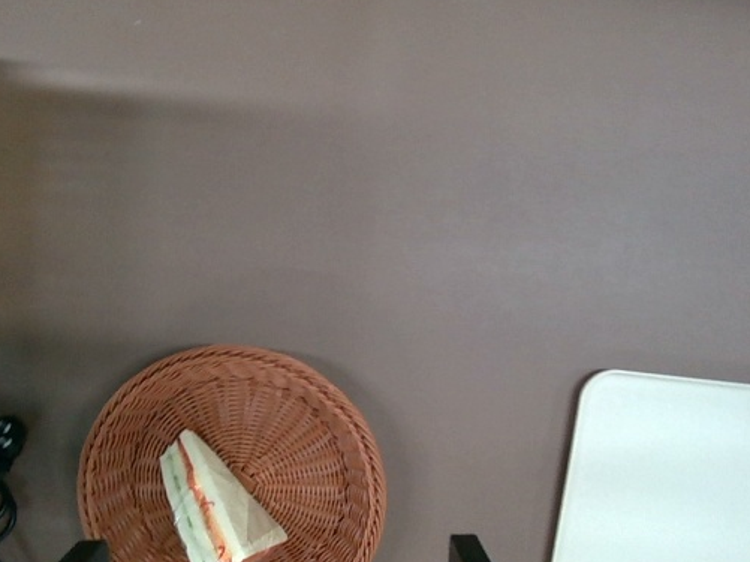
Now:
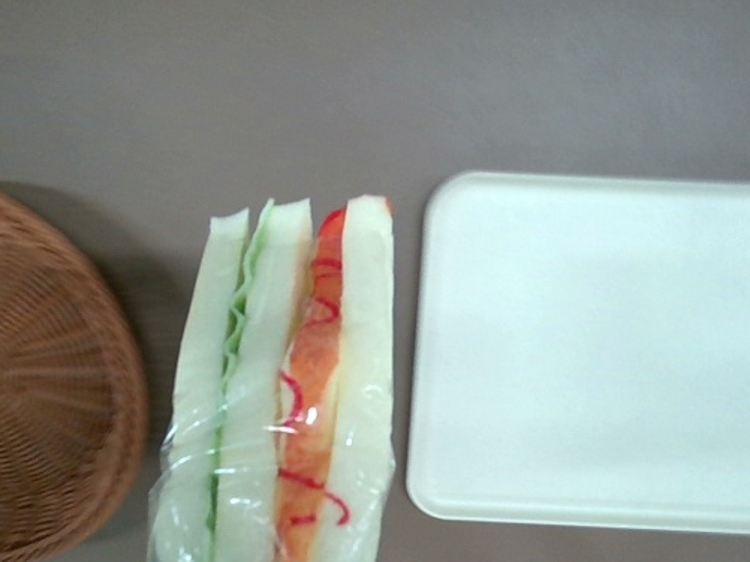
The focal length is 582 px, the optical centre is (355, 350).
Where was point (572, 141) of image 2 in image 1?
[675, 354]
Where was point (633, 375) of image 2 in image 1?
[710, 510]
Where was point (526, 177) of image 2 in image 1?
[645, 374]
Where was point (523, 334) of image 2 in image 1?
[637, 478]
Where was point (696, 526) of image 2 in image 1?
out of view
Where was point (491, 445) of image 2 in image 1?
[610, 557]
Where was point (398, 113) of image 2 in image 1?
[566, 328]
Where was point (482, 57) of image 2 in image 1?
[622, 299]
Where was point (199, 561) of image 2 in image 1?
moved
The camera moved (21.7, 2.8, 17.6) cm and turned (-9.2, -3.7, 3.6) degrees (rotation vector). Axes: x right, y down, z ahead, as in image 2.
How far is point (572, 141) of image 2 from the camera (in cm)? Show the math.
Match in image 1: (675, 354)
Lens distortion: small
Corrected for the turn = (675, 354) rotated by (9.2, 3.7, -3.6) degrees = (728, 236)
Shift in x = 728 - 572 = 156 px
Pixels from centre = 728 - 355 = 373 px
Depth = (focal length * move right - pixels from centre * move ahead) / shift = (582 * 21.7 - 373 * 17.6) / 156 = (12629.4 - 6564.8) / 156 = 6064.6 / 156 = 38.9 cm
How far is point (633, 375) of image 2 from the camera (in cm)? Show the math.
Match in image 1: (710, 510)
Lens distortion: small
Corrected for the turn = (710, 510) rotated by (9.2, 3.7, -3.6) degrees = (759, 394)
Shift in x = 759 - 633 = 126 px
Pixels from centre = 759 - 355 = 404 px
Depth = (focal length * move right - pixels from centre * move ahead) / shift = (582 * 21.7 - 404 * 17.6) / 126 = (12629.4 - 7110.4) / 126 = 5519 / 126 = 43.8 cm
